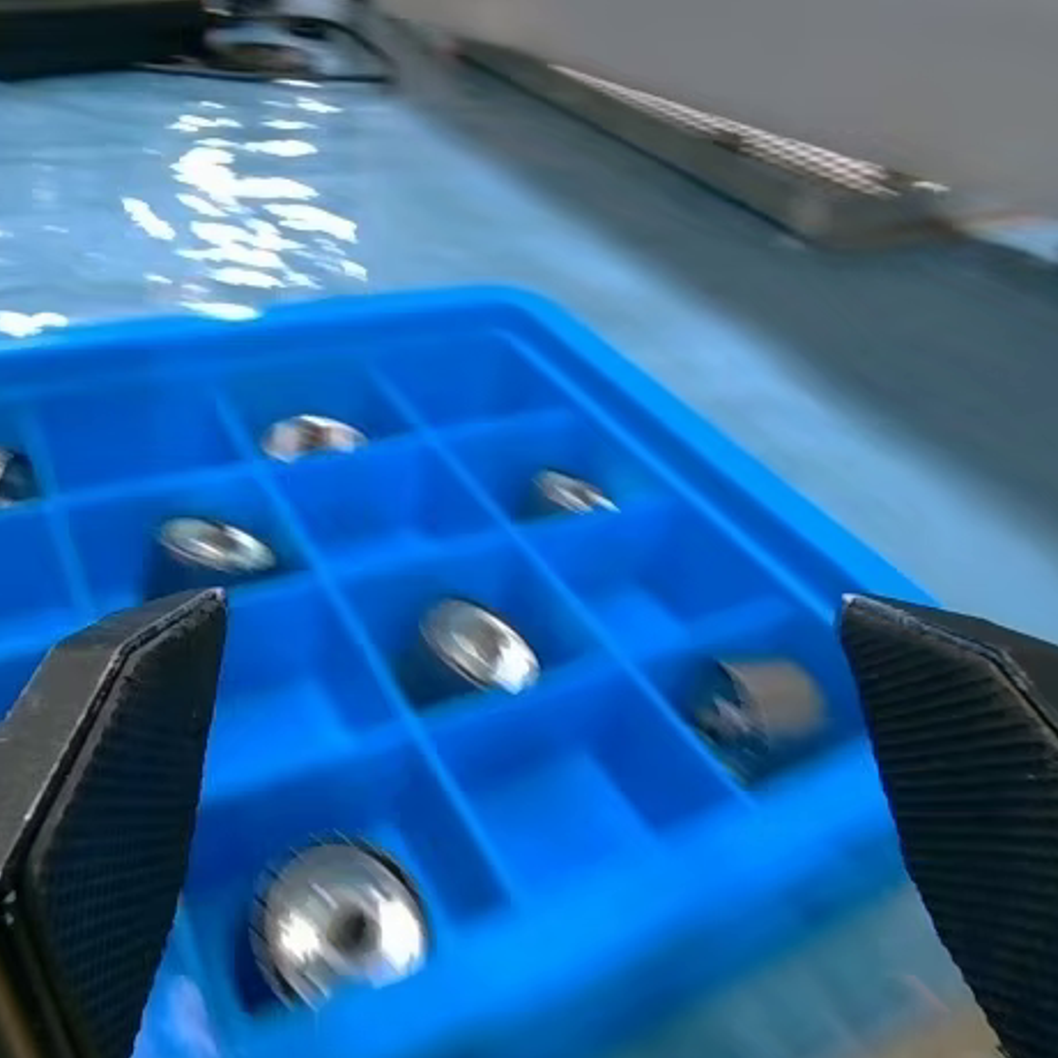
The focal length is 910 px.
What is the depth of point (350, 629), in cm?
21.2
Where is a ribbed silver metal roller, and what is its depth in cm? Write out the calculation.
Location: (336, 914)
Endpoints: (251, 942), (417, 895)
Apparent span = √((417 - 251)² + (942 - 895)²) = 173 px
Actual span ≈ 3.1 cm
Depth = focal length · actual span / apparent span = 910 · 3.1 / 173 = 16.3 cm
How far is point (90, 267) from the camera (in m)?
0.443
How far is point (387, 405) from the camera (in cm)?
29.6
